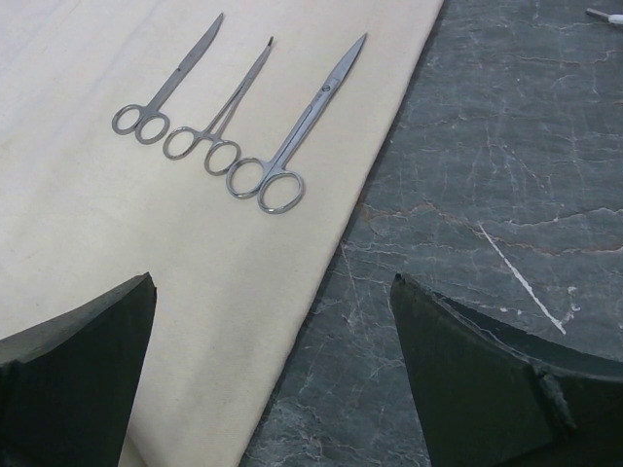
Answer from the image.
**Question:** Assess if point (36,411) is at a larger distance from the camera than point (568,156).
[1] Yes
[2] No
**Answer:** 2

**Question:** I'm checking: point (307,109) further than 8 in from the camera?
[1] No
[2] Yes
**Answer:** 2

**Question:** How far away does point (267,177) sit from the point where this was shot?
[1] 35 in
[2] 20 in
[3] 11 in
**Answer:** 3

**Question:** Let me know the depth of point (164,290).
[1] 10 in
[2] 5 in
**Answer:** 1

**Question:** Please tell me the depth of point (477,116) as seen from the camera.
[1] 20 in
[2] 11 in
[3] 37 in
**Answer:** 2

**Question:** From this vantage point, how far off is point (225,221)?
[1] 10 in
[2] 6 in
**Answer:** 1

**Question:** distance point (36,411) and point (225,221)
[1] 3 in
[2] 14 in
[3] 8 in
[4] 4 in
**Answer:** 3

